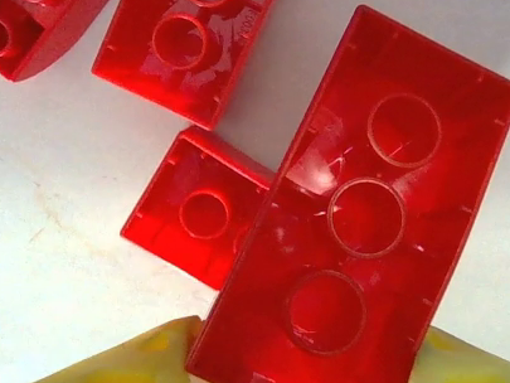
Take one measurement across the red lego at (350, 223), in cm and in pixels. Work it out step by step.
True span ≈ 3.1 cm
Opposite edges: (272, 186), (451, 273)
Span in the image = √((451 − 272)² + (273 − 186)²) = 199 px
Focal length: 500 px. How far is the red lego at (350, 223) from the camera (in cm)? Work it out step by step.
Depth = focal length × true span / span in the image = 500 × 3.1 / 199 = 7.8 cm
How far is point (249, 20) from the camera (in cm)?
11.6
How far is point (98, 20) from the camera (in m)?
0.14
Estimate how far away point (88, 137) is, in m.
0.14
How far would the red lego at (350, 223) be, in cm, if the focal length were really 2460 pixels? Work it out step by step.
Depth = focal length × true span / span in the image = 2460 × 3.1 / 199 = 38.3 cm
